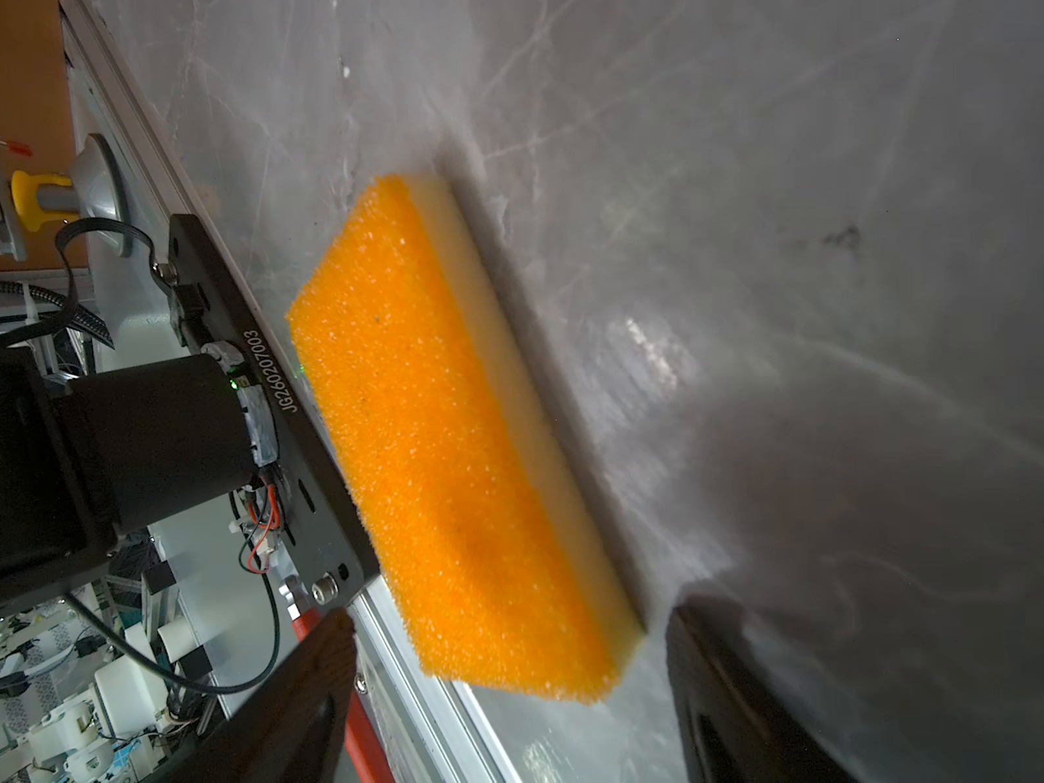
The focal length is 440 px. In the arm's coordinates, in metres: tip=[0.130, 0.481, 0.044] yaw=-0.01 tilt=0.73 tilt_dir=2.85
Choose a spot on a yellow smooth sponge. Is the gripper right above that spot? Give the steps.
Yellow smooth sponge: pixel (508, 594)
Spot straight below the gripper: (523, 611)
Gap right in the image: about -0.005 m
Gap up in the image: about 0.002 m
Image right, in the arm's axes = (cos(yaw), sin(yaw)) = (cos(-0.01), sin(-0.01)) = (1.000, -0.010)
Image up, in the arm's axes = (-sin(yaw), cos(yaw)) = (0.010, 1.000)
Move = gap right * image right + gap up * image up = -0.005 * (1.000, -0.010) + 0.002 * (0.010, 1.000) = (-0.005, 0.002) m
Target = tip + move = (0.130, 0.481) + (-0.005, 0.002) = (0.125, 0.483) m
Length of the move = sqrt((-0.005)^2 + 0.002^2) = 0.005 m
Lined up (within 0.02 m)? 0.005 < 0.02, so yes
